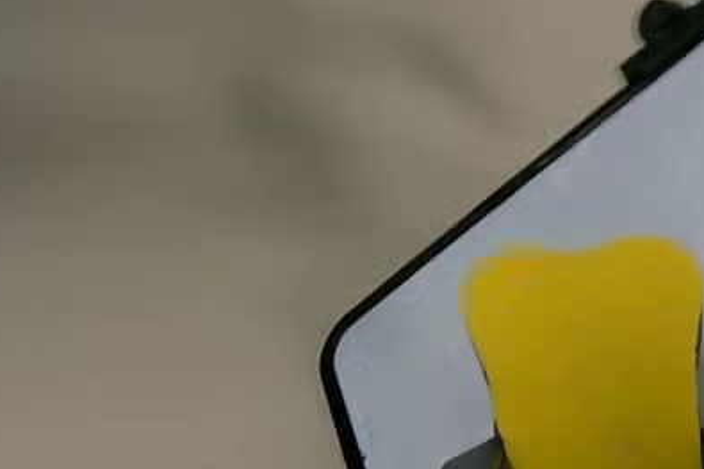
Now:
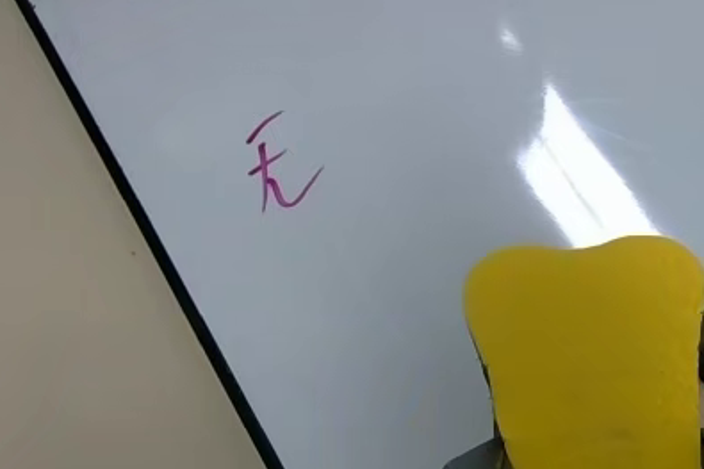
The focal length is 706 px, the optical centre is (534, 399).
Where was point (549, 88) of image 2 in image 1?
out of view
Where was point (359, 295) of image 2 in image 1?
out of view
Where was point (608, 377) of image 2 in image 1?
moved
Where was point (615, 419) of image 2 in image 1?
moved
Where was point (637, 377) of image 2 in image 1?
moved
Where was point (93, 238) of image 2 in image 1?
out of view
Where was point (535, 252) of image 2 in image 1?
moved
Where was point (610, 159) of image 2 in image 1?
out of view
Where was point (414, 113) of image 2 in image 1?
out of view
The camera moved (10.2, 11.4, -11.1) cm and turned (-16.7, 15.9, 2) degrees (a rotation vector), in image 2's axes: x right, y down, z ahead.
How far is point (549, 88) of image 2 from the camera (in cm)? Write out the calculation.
In image 1: out of view, so can't triangulate
Depth ≈ 20.5 cm
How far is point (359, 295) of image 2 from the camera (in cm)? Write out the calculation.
In image 1: out of view, so can't triangulate
Depth ≈ 21.1 cm
